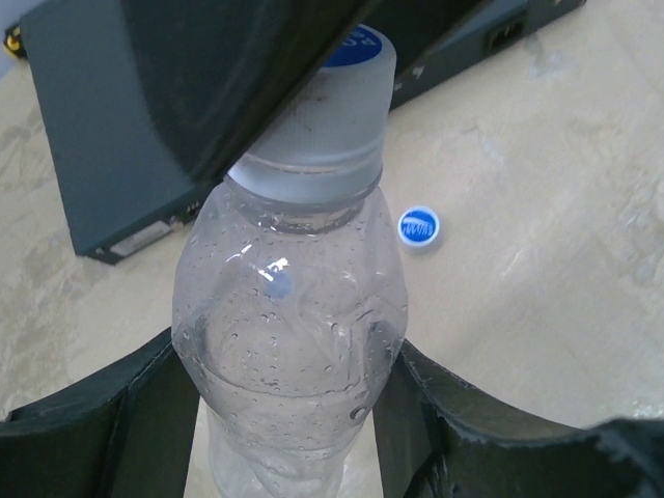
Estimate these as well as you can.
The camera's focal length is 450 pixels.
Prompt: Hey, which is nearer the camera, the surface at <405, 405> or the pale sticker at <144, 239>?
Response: Depth-wise, of the surface at <405, 405> and the pale sticker at <144, 239>, the nearer is the surface at <405, 405>.

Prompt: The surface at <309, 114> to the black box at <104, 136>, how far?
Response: In the real scene, the surface at <309, 114> and the black box at <104, 136> are separated by 36.6 centimetres, point to point.

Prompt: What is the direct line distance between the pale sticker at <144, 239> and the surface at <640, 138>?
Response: From the pale sticker at <144, 239> to the surface at <640, 138> it is 37.9 centimetres.

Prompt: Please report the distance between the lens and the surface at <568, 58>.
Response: From the look of it, the surface at <568, 58> is 34.5 centimetres from the camera.

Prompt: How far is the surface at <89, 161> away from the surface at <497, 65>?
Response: The Euclidean distance from the surface at <89, 161> to the surface at <497, 65> measures 34.1 centimetres.

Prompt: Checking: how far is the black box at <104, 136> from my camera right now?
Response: Relative to the camera, the black box at <104, 136> sits at a depth of 37.0 centimetres.

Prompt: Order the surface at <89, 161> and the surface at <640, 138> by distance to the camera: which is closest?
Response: Of the surface at <89, 161> and the surface at <640, 138>, the one in front from the camera's view is the surface at <640, 138>.

